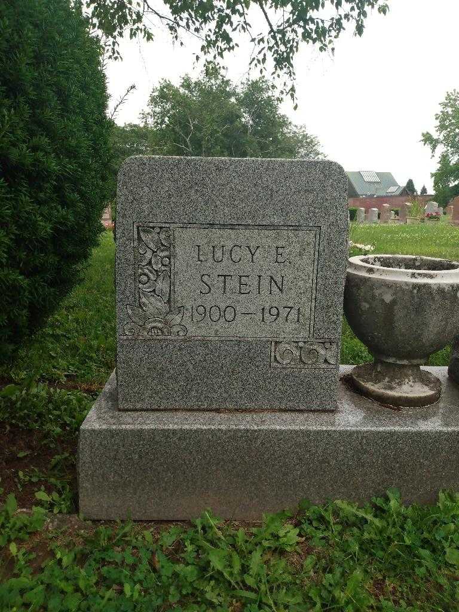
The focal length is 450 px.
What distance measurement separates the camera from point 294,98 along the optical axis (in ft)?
27.0

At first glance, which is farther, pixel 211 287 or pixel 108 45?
pixel 108 45

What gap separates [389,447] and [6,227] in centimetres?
228

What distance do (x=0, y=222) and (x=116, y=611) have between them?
185 centimetres

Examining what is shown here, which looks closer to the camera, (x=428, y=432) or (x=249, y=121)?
(x=428, y=432)

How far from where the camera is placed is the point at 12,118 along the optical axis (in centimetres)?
221

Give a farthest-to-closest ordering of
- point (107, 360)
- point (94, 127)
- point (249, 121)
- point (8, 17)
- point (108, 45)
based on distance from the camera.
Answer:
point (249, 121) → point (108, 45) → point (107, 360) → point (94, 127) → point (8, 17)

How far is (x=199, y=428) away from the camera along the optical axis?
2.26 metres

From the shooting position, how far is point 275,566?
1.96m

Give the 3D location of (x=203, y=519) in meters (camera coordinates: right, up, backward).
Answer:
(-0.13, -1.09, -2.27)

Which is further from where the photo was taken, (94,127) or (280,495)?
(94,127)

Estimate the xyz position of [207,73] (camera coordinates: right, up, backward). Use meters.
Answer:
(-0.42, 4.48, -8.57)

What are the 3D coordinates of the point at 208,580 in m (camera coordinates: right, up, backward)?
(-0.09, -1.17, -1.90)

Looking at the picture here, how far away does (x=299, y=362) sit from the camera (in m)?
2.41

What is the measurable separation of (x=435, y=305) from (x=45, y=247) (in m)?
2.22

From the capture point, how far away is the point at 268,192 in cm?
222

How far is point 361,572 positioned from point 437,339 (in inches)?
48.1

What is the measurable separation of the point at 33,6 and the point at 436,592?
134 inches

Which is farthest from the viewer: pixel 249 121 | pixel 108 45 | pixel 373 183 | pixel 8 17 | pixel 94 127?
pixel 373 183

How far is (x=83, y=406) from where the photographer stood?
11.1 ft

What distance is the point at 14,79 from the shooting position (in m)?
2.29

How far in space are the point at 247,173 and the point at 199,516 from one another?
180 cm

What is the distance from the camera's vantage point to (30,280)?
259 cm
